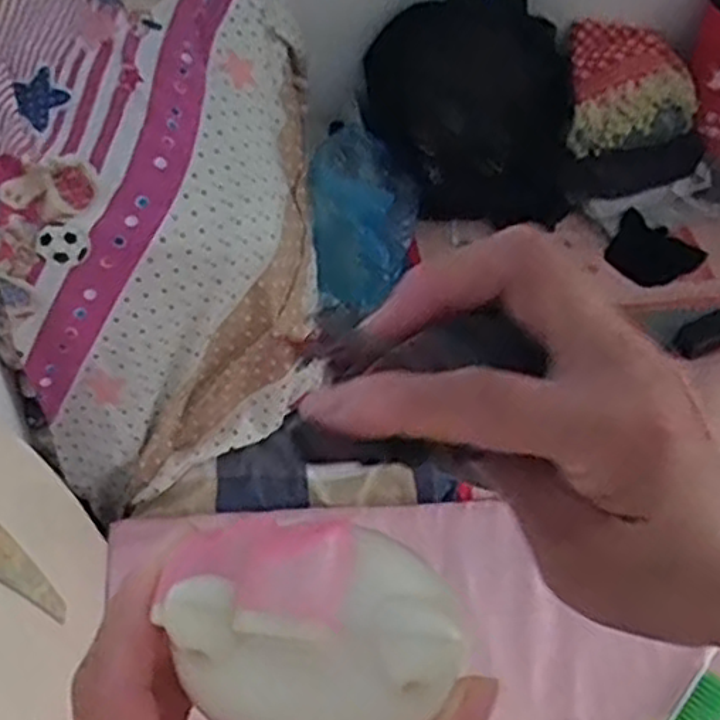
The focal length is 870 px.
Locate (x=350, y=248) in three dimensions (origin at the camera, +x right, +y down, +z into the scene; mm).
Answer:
(-16, -195, 1543)

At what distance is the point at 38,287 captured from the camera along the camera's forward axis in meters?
1.226

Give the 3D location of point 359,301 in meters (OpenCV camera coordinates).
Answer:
(-0.001, -0.106, 1.588)

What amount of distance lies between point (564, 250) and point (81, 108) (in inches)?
39.99

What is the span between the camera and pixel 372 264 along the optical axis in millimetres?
1552

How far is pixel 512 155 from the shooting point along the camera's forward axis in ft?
6.004

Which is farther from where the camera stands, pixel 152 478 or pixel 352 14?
pixel 352 14

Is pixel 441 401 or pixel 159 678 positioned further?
pixel 441 401

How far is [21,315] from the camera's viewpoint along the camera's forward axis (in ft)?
4.082

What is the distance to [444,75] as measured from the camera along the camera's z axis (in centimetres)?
178.0

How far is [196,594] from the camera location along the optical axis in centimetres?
18.6

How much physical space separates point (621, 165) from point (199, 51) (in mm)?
927

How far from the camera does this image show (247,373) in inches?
55.13

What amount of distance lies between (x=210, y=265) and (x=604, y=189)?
3.119 ft

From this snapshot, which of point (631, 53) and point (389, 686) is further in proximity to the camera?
point (631, 53)

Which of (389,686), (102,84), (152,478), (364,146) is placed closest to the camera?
(389,686)

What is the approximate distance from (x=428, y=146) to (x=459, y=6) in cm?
27.4

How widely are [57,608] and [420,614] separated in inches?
38.99

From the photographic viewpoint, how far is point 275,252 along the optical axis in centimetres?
133.0

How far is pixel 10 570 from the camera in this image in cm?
96.8

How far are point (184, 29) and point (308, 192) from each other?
1.074ft

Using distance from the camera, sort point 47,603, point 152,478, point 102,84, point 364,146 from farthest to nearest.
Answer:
1. point 364,146
2. point 152,478
3. point 102,84
4. point 47,603

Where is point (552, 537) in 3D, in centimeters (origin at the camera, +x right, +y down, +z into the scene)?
(5.3, 4.9, 23.9)
